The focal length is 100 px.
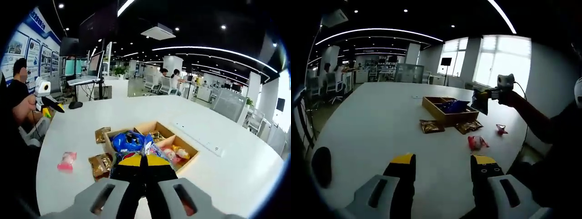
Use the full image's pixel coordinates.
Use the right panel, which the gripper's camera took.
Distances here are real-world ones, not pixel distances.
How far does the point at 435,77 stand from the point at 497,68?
2.180 metres

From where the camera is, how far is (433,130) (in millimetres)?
290

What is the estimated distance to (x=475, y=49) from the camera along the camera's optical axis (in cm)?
261.2

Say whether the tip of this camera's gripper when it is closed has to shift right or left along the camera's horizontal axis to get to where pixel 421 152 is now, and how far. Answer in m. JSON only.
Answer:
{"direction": "left", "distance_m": 0.044}

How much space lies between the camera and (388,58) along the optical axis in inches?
174.37

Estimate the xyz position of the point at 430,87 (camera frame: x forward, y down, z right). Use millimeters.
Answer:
(1002, -249, -118)

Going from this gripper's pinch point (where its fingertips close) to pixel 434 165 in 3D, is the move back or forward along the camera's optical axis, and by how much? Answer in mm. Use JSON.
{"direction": "forward", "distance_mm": 54}

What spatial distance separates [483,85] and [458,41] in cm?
230.7

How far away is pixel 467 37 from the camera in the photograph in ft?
9.115

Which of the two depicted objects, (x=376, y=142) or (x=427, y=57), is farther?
(x=427, y=57)

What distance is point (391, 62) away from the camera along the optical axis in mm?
4529

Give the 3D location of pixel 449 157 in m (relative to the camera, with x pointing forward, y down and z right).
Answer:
(0.209, 0.109, 0.017)

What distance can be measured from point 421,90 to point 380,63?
18.039ft

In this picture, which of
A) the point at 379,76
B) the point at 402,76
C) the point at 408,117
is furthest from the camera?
the point at 379,76

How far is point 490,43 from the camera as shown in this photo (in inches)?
84.56

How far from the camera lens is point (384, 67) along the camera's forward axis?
167.43 inches

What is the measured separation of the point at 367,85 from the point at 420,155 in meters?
0.843

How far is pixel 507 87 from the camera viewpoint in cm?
33.1

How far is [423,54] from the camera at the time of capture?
17.533 ft

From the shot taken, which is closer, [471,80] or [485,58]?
[485,58]

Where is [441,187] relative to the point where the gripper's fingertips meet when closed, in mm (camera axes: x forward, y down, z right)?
(7, 87, 2)

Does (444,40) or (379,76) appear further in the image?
(444,40)

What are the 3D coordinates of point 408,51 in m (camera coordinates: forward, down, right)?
(4.425, -3.385, -1.890)

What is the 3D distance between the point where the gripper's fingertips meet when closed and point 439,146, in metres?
0.121

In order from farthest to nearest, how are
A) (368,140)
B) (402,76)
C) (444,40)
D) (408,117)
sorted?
(444,40) > (402,76) > (408,117) > (368,140)

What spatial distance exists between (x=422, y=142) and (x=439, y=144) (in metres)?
0.048

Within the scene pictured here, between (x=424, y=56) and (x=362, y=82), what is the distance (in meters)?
3.991
